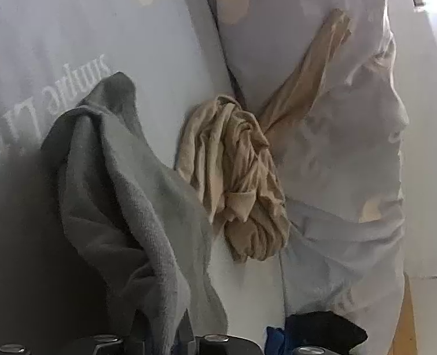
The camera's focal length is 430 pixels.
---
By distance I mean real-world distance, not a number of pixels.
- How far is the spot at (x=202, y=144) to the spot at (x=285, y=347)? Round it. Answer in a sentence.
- It comes to 56cm.
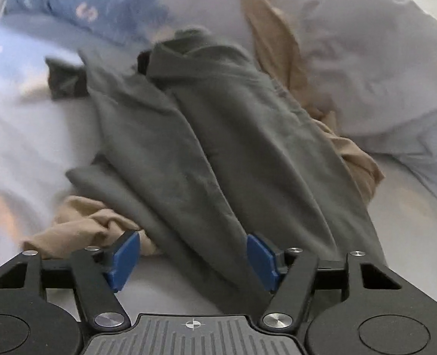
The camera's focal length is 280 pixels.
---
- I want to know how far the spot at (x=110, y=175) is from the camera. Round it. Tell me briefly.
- Estimated at 23cm.
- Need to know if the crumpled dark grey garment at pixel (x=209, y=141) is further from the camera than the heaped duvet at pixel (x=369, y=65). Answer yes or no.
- No.
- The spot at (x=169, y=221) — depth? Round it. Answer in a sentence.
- I'd estimate 21cm.
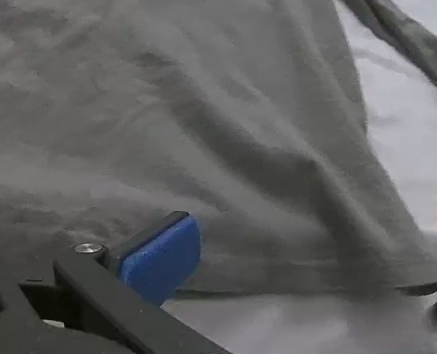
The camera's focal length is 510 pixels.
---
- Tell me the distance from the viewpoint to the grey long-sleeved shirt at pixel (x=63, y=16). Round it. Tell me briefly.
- Maybe 27cm.
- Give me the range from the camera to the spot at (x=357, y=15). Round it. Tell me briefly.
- Looks like 46cm.
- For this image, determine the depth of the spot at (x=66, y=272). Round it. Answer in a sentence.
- I'd estimate 9cm.
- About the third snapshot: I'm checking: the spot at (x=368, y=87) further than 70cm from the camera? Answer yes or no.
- No.
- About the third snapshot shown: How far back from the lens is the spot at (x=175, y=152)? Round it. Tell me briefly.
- Estimated at 27cm.
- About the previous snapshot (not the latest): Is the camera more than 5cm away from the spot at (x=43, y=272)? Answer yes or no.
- Yes.
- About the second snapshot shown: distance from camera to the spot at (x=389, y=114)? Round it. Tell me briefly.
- Close to 41cm.
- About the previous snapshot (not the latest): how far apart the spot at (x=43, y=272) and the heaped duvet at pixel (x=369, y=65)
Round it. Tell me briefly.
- Estimated: 49cm.
